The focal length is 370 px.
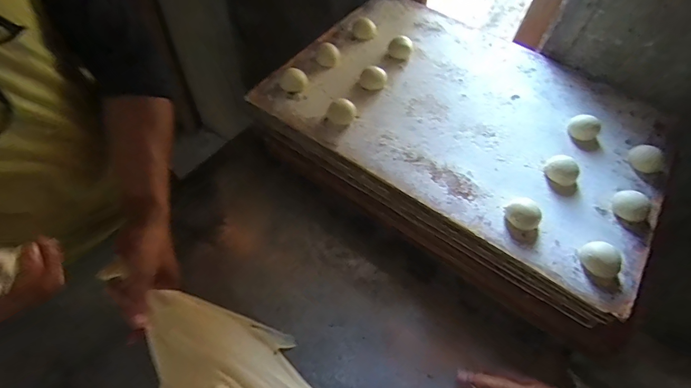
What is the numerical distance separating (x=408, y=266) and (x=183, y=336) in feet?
1.032

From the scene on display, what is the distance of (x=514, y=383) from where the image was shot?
1.465 ft

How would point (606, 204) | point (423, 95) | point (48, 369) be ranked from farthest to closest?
point (423, 95) > point (606, 204) > point (48, 369)

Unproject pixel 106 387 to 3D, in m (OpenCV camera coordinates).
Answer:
(-0.294, 0.238, 0.453)

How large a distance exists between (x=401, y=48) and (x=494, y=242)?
1.284 ft

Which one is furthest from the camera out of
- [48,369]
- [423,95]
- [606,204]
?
[423,95]

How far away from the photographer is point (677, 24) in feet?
1.864

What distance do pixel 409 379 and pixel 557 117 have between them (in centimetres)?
48.2

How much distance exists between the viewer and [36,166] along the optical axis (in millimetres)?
472

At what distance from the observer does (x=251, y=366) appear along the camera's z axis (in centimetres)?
45.1

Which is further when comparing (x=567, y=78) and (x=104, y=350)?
(x=567, y=78)

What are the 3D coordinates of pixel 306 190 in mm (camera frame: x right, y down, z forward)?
(-65, -7, 619)

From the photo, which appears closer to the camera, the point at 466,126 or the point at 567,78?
the point at 466,126

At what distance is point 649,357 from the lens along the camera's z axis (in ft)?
3.314

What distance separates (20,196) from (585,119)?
81.0cm

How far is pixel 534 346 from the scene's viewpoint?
49.9 centimetres

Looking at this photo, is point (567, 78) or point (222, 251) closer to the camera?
point (222, 251)

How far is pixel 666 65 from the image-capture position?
0.630m

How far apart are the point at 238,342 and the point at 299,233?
0.583ft

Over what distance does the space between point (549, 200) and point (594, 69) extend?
346 millimetres

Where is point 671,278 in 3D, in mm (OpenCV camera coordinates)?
(763, 198, 861)

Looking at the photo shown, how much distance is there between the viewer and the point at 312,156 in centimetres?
59.9

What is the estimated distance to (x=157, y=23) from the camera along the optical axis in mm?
1525
